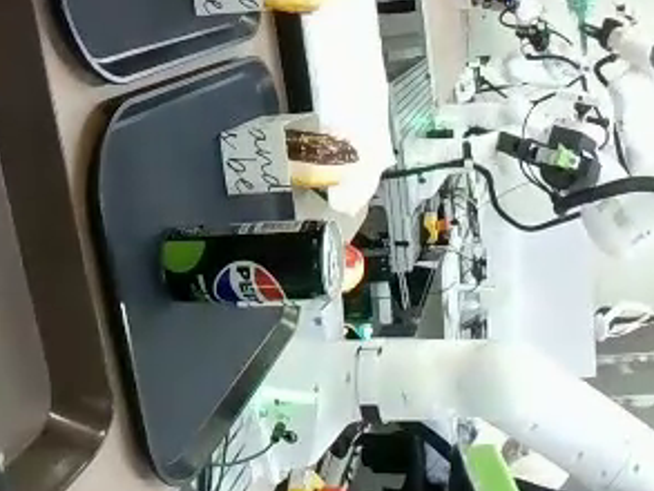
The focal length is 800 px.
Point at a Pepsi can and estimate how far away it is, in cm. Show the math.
Pixel: (266, 264)
Edge pixels: (161, 264), (340, 264)
Apparent size = 340 − 161 = 179 px
Real size ≈ 11.7 cm
Depth = focal length × real size ÷ apparent size = 800 × 11.7 ÷ 179 = 52.3 cm
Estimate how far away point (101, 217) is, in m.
0.461
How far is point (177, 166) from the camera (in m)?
0.564
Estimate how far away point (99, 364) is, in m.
0.420
